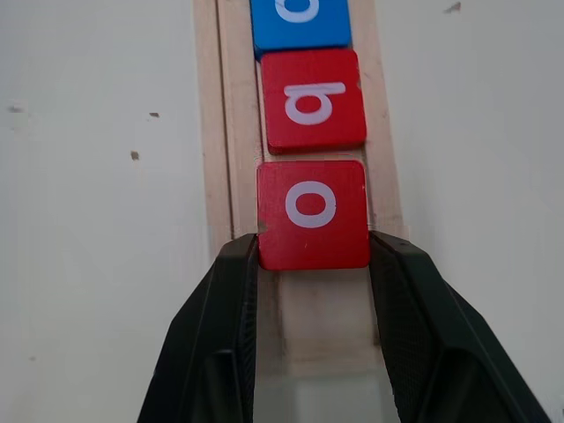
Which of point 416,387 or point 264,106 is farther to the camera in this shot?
point 264,106

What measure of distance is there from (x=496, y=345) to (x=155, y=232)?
10.3cm

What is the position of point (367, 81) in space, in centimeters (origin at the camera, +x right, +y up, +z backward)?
(3.1, 4.4, -11.9)

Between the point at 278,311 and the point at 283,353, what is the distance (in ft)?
0.041

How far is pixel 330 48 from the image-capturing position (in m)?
0.110

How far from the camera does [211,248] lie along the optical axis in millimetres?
119

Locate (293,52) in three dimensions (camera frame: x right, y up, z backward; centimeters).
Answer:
(0.5, 5.0, -10.8)

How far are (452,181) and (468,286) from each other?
0.038 metres

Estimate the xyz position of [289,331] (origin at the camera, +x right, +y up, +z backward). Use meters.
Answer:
(0.003, -0.035, -0.101)

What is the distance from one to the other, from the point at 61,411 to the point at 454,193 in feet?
0.506

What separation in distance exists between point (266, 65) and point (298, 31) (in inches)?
0.60

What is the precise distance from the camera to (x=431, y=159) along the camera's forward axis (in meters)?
0.124

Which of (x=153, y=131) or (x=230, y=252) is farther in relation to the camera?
(x=153, y=131)

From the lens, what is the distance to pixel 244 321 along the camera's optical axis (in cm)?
6.6

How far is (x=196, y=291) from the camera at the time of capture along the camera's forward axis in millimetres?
71

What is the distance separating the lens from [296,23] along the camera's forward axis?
109 millimetres

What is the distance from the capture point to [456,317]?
0.063m

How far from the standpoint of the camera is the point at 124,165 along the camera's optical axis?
124 mm

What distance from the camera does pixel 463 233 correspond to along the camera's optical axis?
0.121 meters

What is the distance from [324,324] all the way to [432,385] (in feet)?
0.132

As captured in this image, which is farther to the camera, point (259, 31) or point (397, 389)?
point (259, 31)
